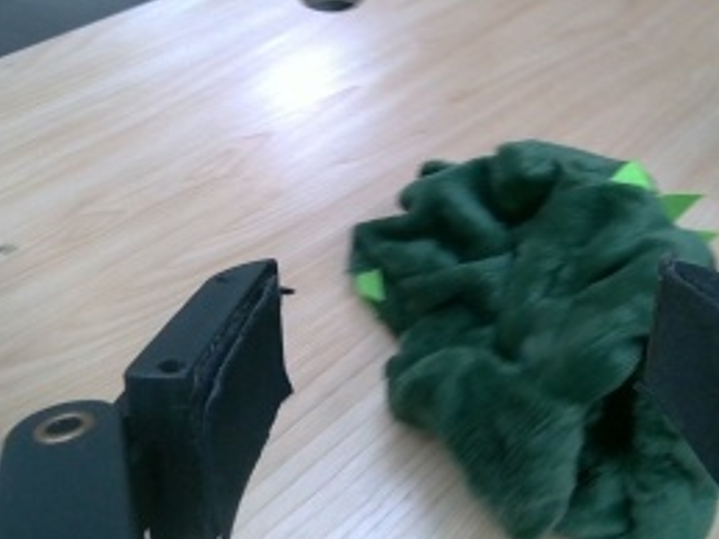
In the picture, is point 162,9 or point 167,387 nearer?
point 167,387

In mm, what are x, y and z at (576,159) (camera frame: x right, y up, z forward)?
(88, 44, 238)

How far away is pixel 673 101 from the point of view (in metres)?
0.389

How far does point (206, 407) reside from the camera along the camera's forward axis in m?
0.073

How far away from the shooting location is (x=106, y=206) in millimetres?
343

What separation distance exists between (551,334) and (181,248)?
199 mm

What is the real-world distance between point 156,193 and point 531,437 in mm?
248

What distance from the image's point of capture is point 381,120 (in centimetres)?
38.3

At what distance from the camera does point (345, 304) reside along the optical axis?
299 millimetres

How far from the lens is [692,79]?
1.326ft

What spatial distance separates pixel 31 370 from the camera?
0.283 meters

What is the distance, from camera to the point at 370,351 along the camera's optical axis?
0.929ft

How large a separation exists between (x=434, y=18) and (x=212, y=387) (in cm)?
43.9

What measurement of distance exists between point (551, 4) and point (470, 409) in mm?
374

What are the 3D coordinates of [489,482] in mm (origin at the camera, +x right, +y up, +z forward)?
(47, -76, 214)

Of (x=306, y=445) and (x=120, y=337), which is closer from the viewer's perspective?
(x=306, y=445)

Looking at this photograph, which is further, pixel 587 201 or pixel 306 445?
pixel 306 445

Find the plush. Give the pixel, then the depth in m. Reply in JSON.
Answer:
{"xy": [537, 307], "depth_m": 0.223}
